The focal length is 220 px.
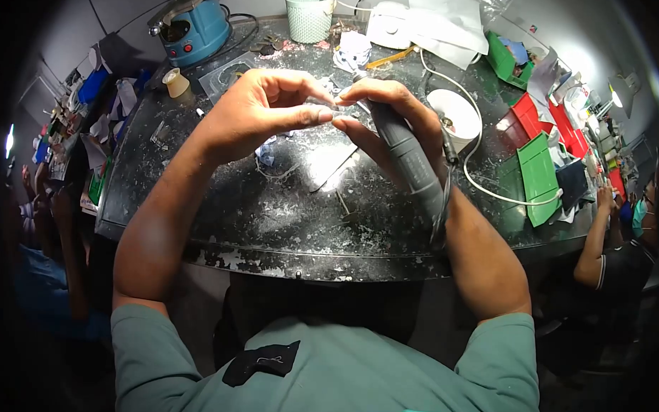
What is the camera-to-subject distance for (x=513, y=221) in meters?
0.28

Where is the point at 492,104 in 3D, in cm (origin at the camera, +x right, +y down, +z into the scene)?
(37.0, -22.9, 35.5)

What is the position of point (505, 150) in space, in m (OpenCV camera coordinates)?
(0.350, -0.109, 0.320)

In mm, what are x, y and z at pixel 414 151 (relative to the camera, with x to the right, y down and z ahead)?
(66, -43, 159)

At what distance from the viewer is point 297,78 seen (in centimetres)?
16.7

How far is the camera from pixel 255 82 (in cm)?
15.4

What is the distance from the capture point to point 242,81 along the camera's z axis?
154 mm

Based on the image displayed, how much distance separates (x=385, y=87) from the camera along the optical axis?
14.3 centimetres

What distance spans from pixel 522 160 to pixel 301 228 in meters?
0.45

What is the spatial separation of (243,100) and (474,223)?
0.26m

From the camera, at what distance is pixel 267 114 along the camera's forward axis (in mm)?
157

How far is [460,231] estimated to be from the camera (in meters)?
0.21

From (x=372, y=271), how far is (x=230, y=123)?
0.741ft

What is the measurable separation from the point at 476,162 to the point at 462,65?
26.1 cm

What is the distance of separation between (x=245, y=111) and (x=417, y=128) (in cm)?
14.0

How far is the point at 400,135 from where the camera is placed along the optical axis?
0.16 m

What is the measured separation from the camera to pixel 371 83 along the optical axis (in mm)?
145
